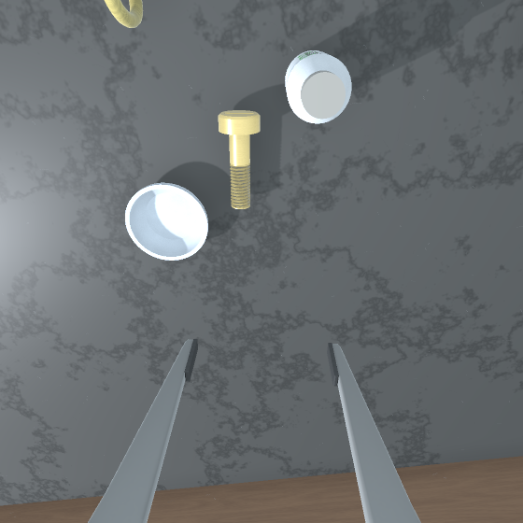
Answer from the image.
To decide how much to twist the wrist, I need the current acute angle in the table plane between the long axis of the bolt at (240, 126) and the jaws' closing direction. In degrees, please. about 89°
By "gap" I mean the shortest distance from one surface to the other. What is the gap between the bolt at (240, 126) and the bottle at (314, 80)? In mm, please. about 30 mm
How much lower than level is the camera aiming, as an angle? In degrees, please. about 60°
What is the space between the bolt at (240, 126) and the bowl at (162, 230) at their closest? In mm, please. about 27 mm
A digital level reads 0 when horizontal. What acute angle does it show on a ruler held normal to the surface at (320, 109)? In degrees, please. about 90°
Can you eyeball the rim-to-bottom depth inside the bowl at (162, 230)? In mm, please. about 20 mm
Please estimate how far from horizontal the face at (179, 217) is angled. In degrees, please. about 0°
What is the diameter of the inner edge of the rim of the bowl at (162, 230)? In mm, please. about 76 mm
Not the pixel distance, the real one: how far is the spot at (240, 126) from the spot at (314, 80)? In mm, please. about 97 mm
